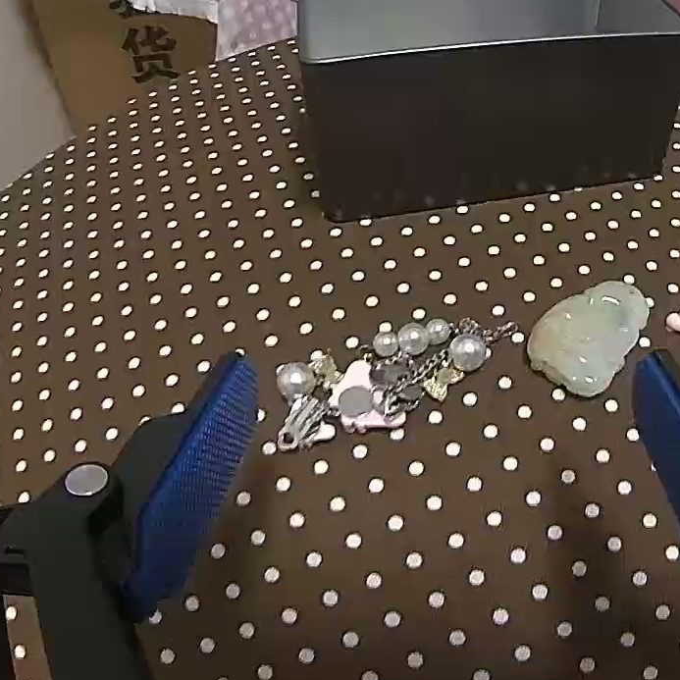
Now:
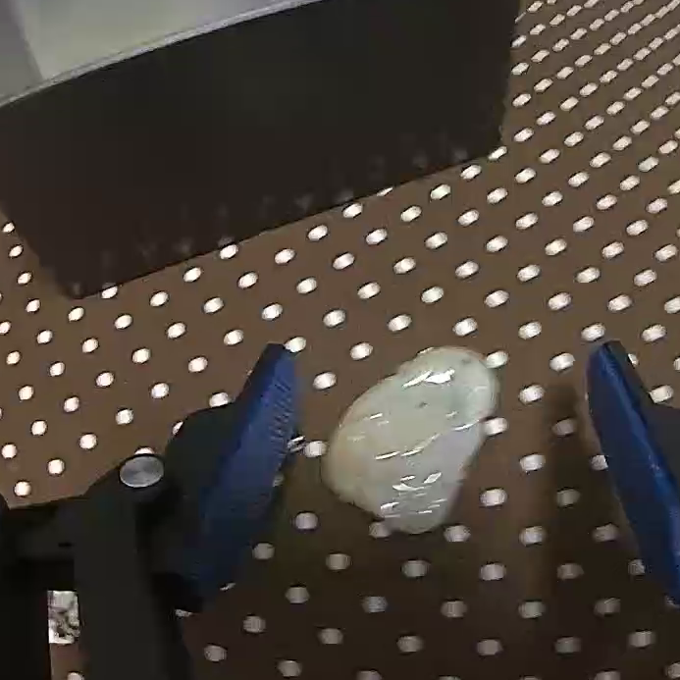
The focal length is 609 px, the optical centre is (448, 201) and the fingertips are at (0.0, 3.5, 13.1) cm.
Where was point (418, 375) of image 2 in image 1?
[598, 295]
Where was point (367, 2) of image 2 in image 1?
[579, 49]
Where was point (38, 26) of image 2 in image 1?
[323, 27]
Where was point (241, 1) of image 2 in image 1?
[482, 34]
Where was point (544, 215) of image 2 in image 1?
out of view
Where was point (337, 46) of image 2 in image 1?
[551, 77]
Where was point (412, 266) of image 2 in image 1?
[595, 237]
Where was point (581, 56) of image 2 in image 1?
out of view
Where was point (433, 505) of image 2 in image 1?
[599, 377]
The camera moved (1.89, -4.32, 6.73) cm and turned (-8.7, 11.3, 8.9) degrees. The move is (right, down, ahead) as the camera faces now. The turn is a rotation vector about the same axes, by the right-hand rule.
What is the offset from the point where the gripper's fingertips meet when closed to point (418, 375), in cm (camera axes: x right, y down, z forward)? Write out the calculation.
In image 1: (598, 295)
Lens distortion: small
Without the rotation = (598, 295) rotated by (8.7, -11.3, -8.9) degrees = (480, 186)
Shift in y = 186 - 375 = -189 px
Pixels from centre = 186 - 201 = -15 px
Depth = (focal length × move down - pixels from centre × move ahead) / shift = (609 × (-4.32) - (-15) × 6.73) / (-189) = (-2630.88 - (-100.95)) / (-189) = -2529.93 / (-189) = 13.4 cm
Right of the camera = (x - centre x) × depth / focal length = (418 - 448) × 13.4 / 609 = -0.7 cm
Down from the camera = (y - centre y) × depth / focal length = (375 - 201) × 13.4 / 609 = 3.8 cm
From the fingertips = (right, down, depth) - fingertips = (-0.7, 3.8, 13.4) - (0.0, 3.5, 13.1) = (-0.7, 0.3, 0.3) cm
Would closing now pinch that exact spot? yes
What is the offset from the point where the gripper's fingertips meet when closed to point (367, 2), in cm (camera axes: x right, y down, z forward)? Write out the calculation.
In image 1: (579, 49)
Lens distortion: too large to triangulate
Depth ≈ 12.7 cm
Right of the camera ≈ -1.8 cm
Down from the camera ≈ -4.3 cm
From the fingertips = (right, down, depth) - fingertips = (-1.8, -4.3, 12.7) - (0.0, 3.5, 13.1) = (-1.8, -7.8, -0.4) cm
Would closing now pinch that exact spot? no
